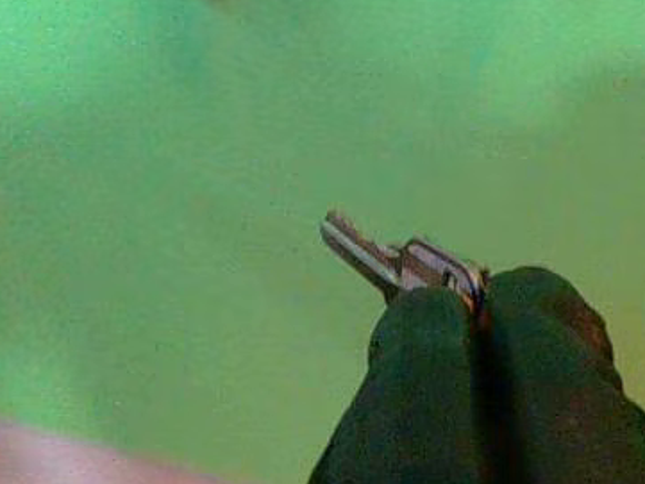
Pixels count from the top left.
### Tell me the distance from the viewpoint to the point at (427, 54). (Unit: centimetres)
17.2

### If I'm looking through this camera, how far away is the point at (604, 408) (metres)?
0.064

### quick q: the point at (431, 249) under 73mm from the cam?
No

